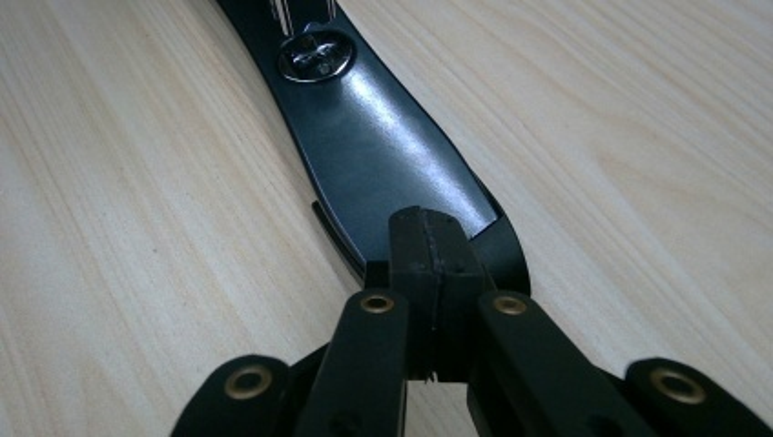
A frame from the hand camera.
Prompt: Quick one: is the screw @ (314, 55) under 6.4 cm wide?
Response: Yep

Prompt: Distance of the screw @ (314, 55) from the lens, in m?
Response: 0.139 m

